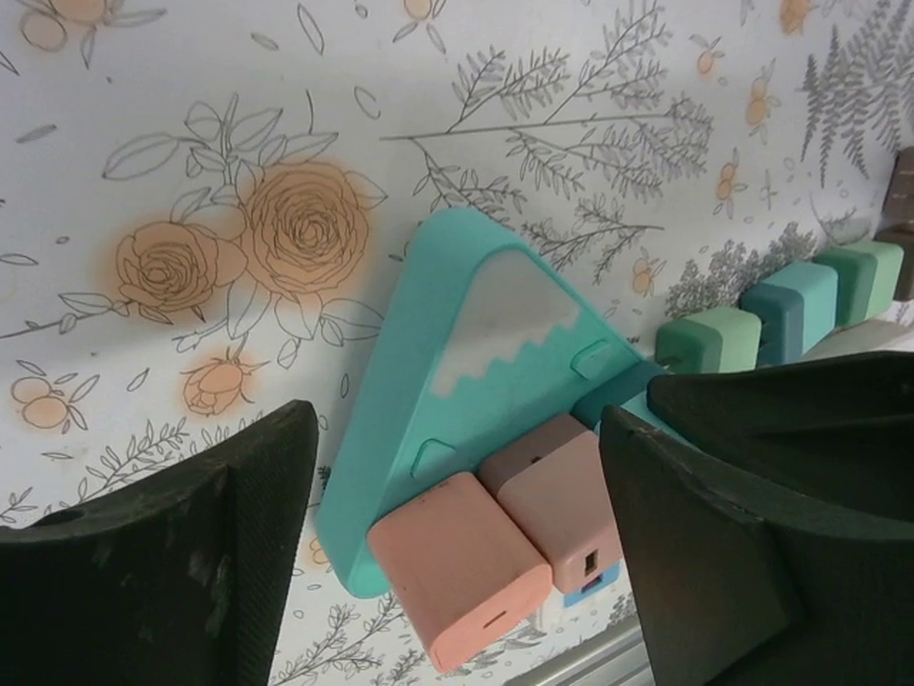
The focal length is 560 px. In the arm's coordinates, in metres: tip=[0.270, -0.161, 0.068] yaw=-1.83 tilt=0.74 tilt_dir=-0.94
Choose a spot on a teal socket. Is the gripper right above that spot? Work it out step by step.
Teal socket: at (443, 329)
Going straight down, the gripper lands at: (427, 392)
Error right in the image: about 0.004 m
Error up in the image: about 0.020 m
Image right, in the arm's axes = (cos(yaw), sin(yaw)) = (cos(-1.83), sin(-1.83)) = (-0.256, -0.967)
Image up, in the arm's axes = (-sin(yaw), cos(yaw)) = (0.967, -0.256)
Move = error right * image right + error up * image up = 0.004 * (-0.256, -0.967) + 0.020 * (0.967, -0.256) = (0.018, -0.009) m
Goal = tip + move = (0.270, -0.161) + (0.018, -0.009) = (0.288, -0.170) m
Length of the move = sqrt(0.018^2 + (-0.009)^2) = 0.02012 m
Lined up (within 0.02 m)? 0.02012 >= 0.02, so no
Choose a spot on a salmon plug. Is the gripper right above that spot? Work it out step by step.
Salmon plug: at (457, 565)
Going straight down, the gripper lands at: (427, 392)
Error right in the image: about 0.000 m
Error up in the image: about -0.049 m
Image right, in the arm's axes = (cos(yaw), sin(yaw)) = (cos(-1.83), sin(-1.83)) = (-0.256, -0.967)
Image up, in the arm's axes = (-sin(yaw), cos(yaw)) = (0.967, -0.256)
Move = error right * image right + error up * image up = 0.000 * (-0.256, -0.967) + (-0.049) * (0.967, -0.256) = (-0.047, 0.013) m
Goal = tip + move = (0.270, -0.161) + (-0.047, 0.013) = (0.223, -0.148) m
Length of the move = sqrt((-0.047)^2 + 0.013^2) = 0.049 m
Lined up (within 0.02 m)? 0.049 >= 0.02, so no
